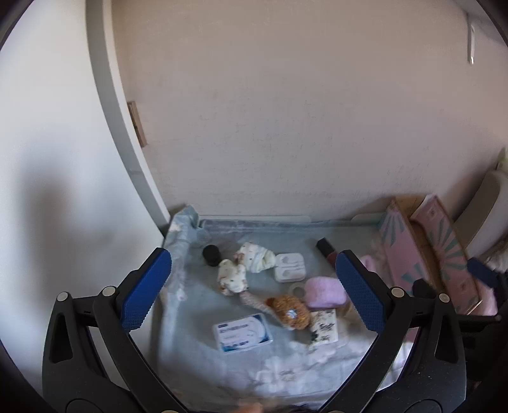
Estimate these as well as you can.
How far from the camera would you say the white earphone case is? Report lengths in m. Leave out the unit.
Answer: 0.371
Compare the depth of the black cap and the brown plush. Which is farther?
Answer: black cap
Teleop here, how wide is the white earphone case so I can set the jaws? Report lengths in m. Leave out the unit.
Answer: 0.064
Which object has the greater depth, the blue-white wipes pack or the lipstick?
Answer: lipstick
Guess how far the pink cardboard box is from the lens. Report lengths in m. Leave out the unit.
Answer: 0.316
